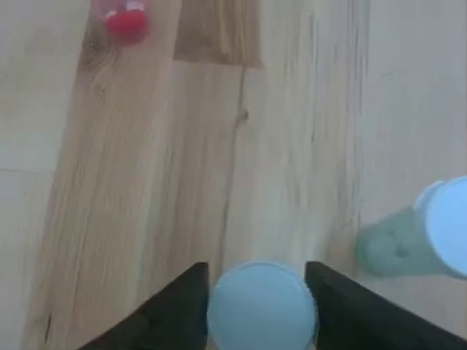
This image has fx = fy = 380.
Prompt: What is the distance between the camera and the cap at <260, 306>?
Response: About 90 mm.

